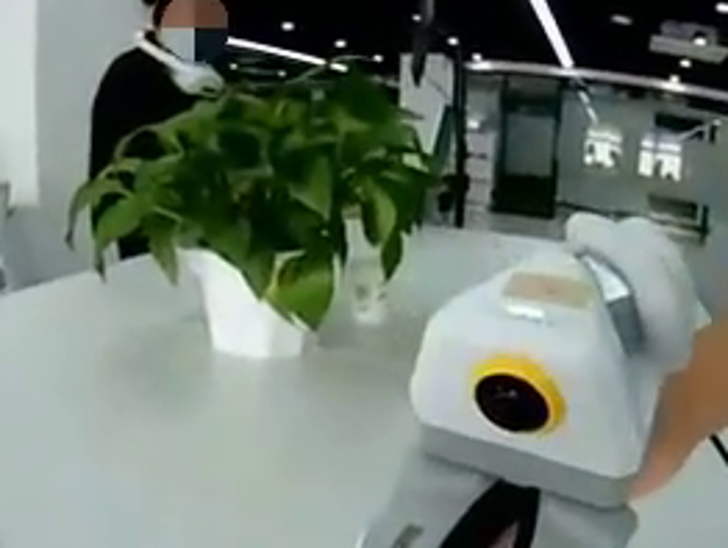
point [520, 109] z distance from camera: 5620 millimetres
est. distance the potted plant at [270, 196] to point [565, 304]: 433 millimetres
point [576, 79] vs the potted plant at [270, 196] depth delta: 4906 millimetres
